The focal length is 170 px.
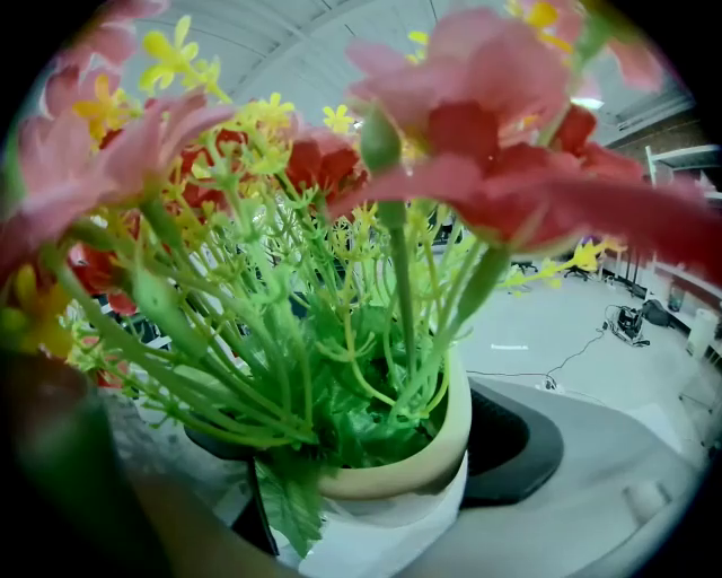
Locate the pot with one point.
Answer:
(395, 498)

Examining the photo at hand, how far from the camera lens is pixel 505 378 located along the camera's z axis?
0.83m

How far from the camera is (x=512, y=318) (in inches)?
53.09

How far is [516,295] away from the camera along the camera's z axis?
5.645 ft
